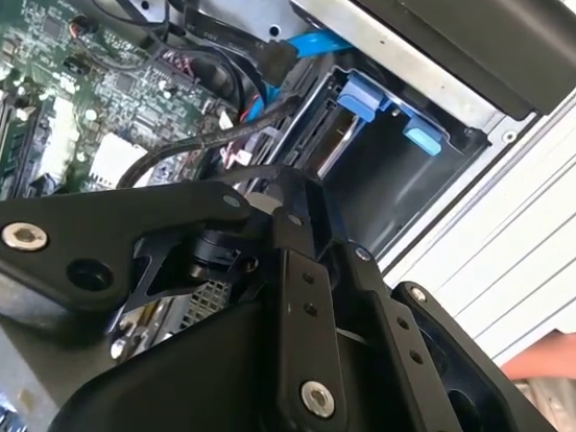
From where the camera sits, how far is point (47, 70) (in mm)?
311

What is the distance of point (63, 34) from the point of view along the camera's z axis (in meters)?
0.298

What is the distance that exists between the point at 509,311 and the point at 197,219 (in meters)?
0.406

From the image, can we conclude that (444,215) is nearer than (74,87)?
Yes

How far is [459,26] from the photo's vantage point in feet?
0.452

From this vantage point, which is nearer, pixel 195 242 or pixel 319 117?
pixel 195 242

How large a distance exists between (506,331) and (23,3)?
51.5 centimetres

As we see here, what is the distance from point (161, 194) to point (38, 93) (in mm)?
290

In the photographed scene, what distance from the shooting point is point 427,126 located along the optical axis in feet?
0.560

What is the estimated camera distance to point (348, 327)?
10.9 cm

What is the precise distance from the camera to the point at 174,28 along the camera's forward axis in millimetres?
288

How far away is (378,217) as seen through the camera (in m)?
0.227

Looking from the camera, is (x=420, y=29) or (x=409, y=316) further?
(x=420, y=29)

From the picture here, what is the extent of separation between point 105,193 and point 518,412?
0.103 m

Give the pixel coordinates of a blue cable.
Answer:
[312, 43]

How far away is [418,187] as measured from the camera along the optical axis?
20.5 cm

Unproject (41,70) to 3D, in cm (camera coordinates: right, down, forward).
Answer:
(-18.8, -11.1, 31.2)

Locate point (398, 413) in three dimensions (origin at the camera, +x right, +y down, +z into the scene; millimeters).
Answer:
(20, 37, 76)
